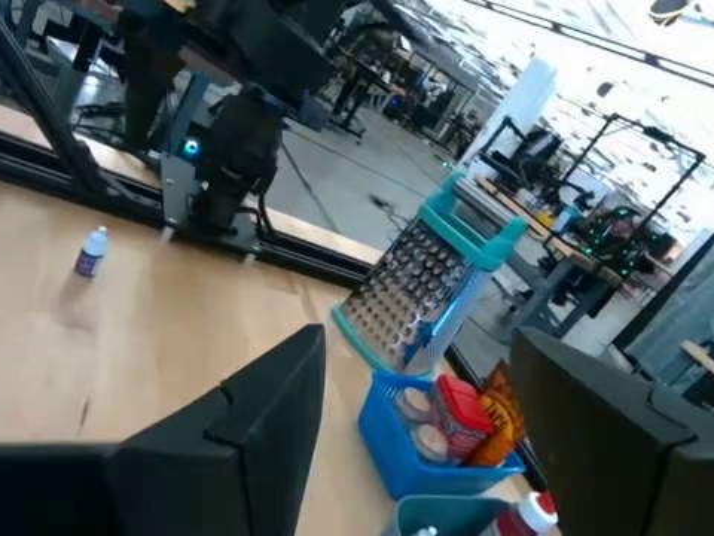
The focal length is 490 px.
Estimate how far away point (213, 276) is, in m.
0.562
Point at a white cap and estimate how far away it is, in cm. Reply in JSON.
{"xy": [534, 508], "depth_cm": 36.7}
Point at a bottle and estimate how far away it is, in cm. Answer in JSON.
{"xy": [94, 244], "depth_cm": 43.5}
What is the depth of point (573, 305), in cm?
376.4
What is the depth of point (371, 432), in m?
0.463
